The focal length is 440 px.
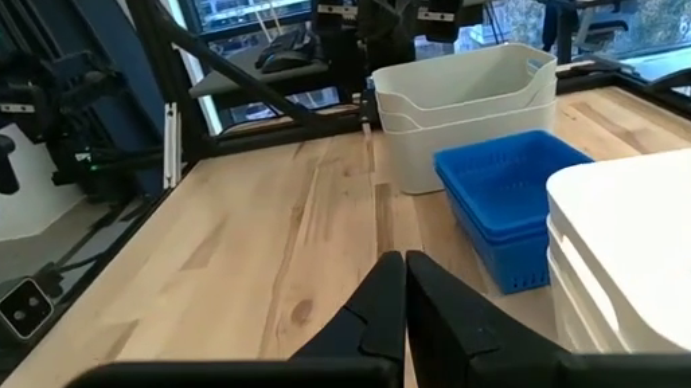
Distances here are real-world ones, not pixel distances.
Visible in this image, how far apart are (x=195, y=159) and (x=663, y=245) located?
71.3 centimetres

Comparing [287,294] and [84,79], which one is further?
[84,79]

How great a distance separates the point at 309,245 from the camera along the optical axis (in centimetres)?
45.9

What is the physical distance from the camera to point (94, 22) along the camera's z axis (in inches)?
106.62

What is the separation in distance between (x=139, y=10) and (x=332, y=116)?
0.34m

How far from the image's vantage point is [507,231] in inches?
11.46

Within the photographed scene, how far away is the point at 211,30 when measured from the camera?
3.68m

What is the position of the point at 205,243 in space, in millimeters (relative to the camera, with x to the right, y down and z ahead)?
(-161, 57, 509)

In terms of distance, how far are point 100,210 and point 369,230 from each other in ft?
9.94

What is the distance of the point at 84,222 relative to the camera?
2853 mm

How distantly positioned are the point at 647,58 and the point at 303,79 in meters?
3.45

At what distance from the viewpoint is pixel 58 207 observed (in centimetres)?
303.1

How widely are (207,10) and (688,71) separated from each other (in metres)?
3.68

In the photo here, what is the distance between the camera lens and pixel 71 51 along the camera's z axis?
254.2cm

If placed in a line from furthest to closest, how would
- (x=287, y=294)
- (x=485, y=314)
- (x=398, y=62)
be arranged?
(x=398, y=62) > (x=287, y=294) > (x=485, y=314)

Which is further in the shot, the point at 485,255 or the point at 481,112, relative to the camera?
the point at 481,112

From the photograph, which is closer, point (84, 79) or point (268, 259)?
point (268, 259)

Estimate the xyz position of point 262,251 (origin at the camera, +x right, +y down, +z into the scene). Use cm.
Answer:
(-8.7, 6.1, 46.5)

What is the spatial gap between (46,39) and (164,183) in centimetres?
229.9

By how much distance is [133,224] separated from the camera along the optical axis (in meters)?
0.60

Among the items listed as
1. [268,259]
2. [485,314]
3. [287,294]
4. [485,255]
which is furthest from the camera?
[268,259]

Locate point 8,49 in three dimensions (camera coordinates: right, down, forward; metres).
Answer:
(-0.514, -0.222, 0.681)

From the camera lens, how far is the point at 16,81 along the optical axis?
688 mm
